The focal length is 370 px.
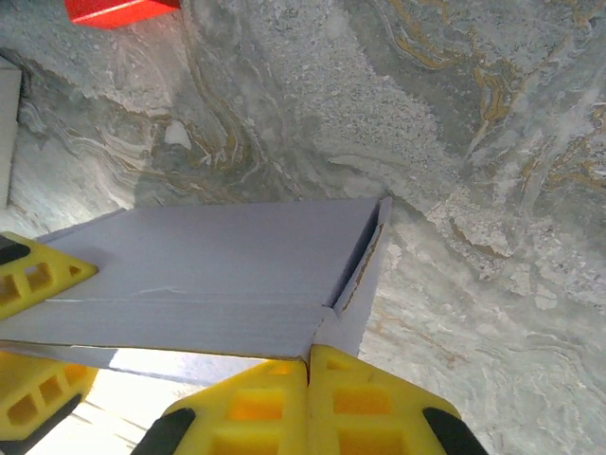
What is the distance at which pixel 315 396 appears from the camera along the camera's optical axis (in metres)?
0.068

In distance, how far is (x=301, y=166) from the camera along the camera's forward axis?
0.775ft

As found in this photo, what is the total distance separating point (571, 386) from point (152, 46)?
13.52 inches

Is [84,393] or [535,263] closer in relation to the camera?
[84,393]

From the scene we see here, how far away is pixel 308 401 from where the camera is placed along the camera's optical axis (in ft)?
0.218

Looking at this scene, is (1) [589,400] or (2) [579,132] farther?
(1) [589,400]

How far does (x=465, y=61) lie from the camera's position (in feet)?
0.624

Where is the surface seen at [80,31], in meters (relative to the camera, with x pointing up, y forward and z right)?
(0.136, 0.254, -0.155)

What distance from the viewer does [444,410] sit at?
6.2 cm

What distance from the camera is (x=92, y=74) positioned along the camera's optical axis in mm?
262

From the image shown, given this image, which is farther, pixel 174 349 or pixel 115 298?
pixel 115 298

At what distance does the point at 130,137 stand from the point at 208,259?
164mm

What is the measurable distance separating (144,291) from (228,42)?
165 mm

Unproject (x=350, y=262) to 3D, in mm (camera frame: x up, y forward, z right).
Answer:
(-13, 138, 17)

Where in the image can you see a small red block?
(118, 9)

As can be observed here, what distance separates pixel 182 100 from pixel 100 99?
70 millimetres

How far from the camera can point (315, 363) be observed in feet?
0.269

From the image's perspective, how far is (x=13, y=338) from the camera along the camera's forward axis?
0.116 meters
